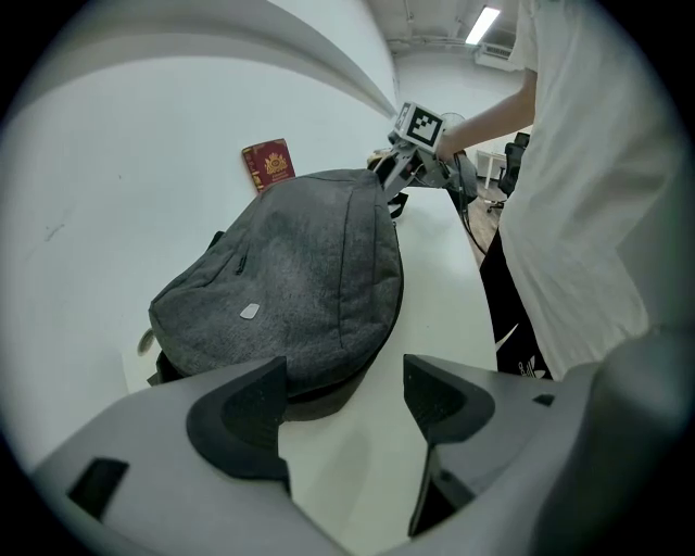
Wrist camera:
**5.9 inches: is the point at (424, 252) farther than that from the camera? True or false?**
True

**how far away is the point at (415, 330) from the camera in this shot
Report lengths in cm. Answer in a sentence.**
Seen from the camera, the point at (415, 330) lies at a depth of 15.8 centimeters.

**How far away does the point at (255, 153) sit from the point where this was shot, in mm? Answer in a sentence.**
The point at (255, 153) sits 405 millimeters from the camera.

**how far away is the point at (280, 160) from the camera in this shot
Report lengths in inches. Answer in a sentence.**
Along the camera's viewing axis, the point at (280, 160) is 19.4 inches out.

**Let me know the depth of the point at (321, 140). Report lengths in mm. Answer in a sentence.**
From where the picture was taken, the point at (321, 140) is about 779 millimeters away.

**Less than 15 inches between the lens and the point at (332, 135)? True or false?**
False

